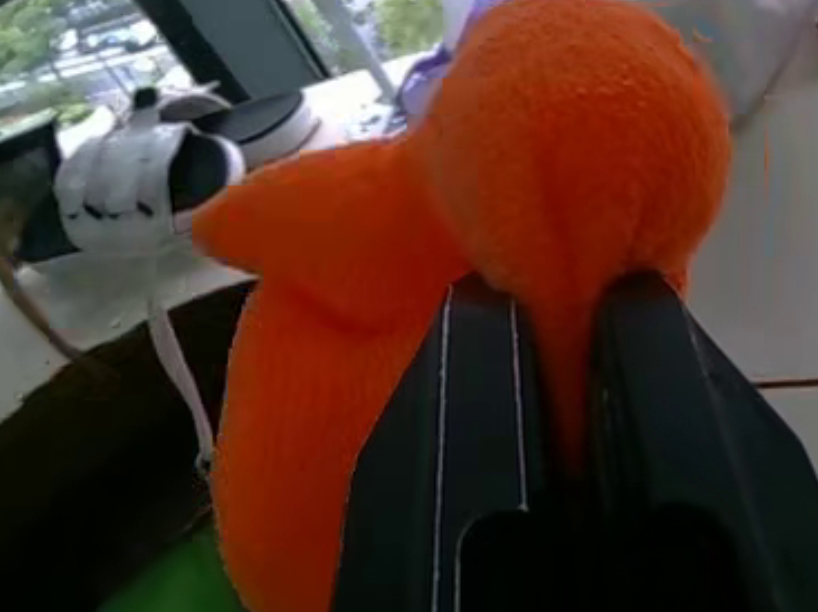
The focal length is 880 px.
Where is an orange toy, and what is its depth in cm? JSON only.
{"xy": [559, 170], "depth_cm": 8.6}
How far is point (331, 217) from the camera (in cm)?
10.7
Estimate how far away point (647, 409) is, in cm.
6.7
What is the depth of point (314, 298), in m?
0.11
